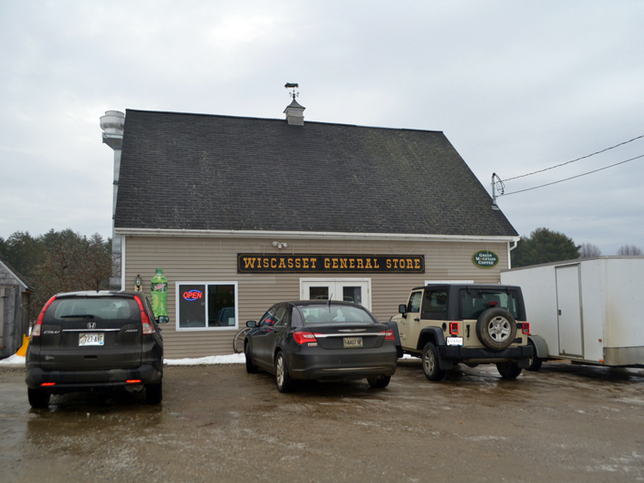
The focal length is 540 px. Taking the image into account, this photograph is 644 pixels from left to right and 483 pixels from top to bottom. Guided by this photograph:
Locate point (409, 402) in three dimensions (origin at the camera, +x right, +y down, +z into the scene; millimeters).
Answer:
(1239, 2273, 7686)

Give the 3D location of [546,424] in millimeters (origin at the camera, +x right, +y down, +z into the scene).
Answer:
(2656, 2162, 6454)

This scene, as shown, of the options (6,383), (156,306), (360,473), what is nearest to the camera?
(360,473)

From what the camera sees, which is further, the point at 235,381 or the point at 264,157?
the point at 264,157

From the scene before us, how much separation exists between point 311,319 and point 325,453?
3532mm

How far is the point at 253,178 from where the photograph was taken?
16500 millimetres

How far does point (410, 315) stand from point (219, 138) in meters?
9.79

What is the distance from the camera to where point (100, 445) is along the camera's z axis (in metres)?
5.33

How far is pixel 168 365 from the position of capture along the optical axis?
1283cm

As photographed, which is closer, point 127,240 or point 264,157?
point 127,240

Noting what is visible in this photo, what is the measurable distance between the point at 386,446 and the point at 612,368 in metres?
9.43

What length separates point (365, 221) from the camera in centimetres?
1582

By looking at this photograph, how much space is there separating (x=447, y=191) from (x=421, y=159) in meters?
1.99

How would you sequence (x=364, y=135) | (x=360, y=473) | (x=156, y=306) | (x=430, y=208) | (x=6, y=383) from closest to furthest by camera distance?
(x=360, y=473) < (x=6, y=383) < (x=156, y=306) < (x=430, y=208) < (x=364, y=135)

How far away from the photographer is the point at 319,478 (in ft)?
14.4

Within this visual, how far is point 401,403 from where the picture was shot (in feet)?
24.9

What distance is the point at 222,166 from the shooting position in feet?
54.9

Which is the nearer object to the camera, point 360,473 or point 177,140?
point 360,473

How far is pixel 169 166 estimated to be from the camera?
1617 cm

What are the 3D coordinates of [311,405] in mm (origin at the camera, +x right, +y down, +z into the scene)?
(-148, 2238, 7433)

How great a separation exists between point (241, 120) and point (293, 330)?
1262 centimetres

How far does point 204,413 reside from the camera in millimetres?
6927

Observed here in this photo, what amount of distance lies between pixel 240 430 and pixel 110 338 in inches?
84.7
